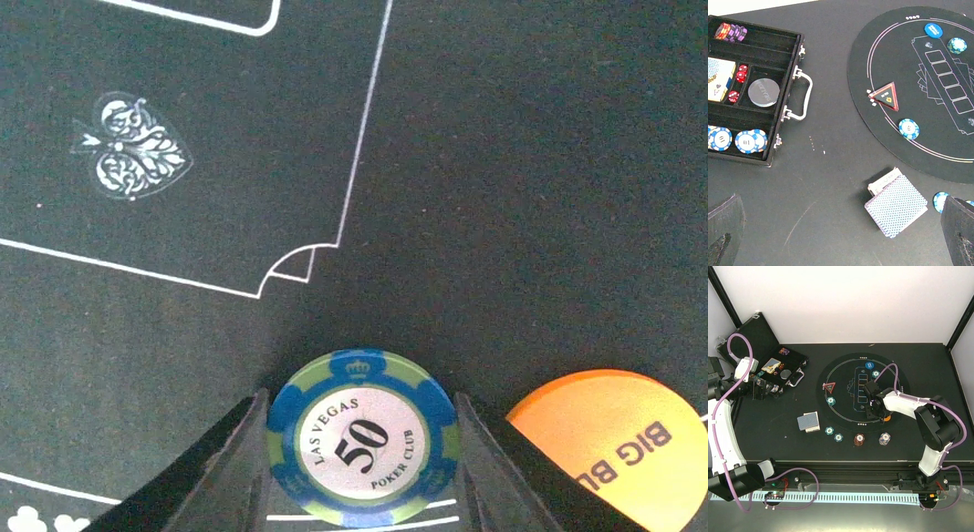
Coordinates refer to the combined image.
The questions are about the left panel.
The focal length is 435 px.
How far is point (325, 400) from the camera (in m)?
0.088
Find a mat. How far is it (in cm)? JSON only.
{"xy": [497, 166], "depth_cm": 8.4}
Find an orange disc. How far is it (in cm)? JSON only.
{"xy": [603, 437], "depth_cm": 9.3}
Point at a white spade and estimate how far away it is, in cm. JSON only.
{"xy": [130, 158], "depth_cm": 8.4}
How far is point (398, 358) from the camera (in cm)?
8.8
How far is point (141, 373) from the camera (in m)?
0.095
